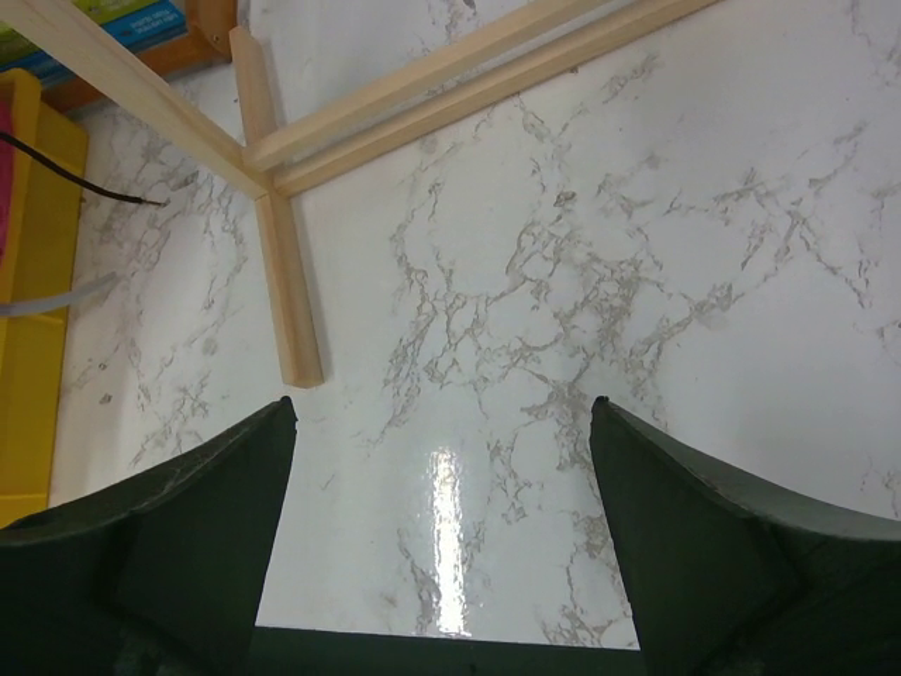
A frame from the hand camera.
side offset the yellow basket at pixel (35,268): left: 11.5 in
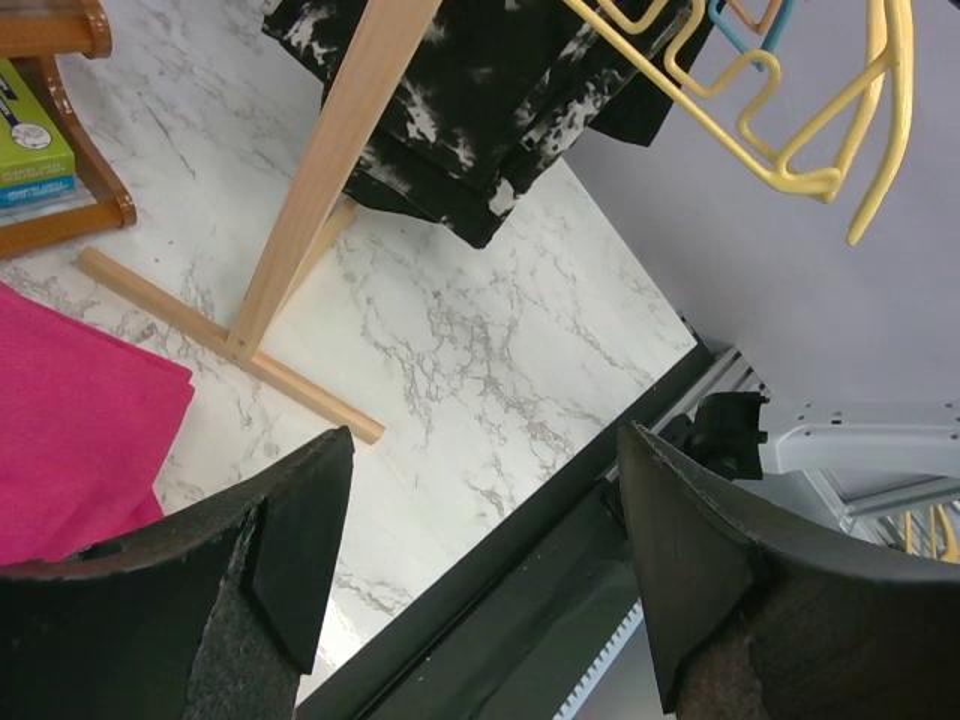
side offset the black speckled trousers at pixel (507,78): right: 0.6 in
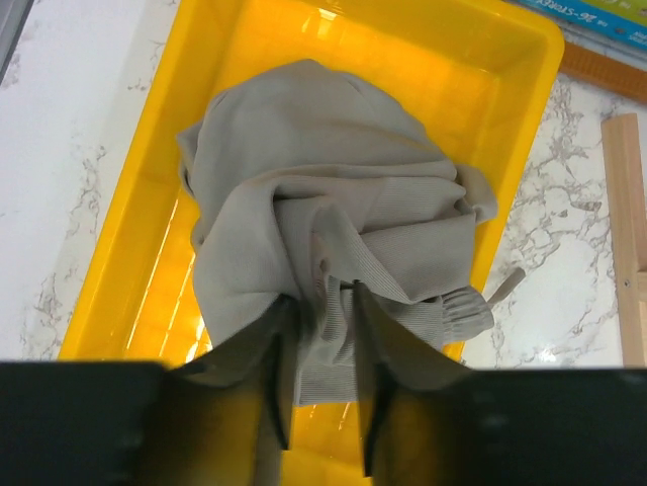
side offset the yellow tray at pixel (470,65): right: 4.6 in
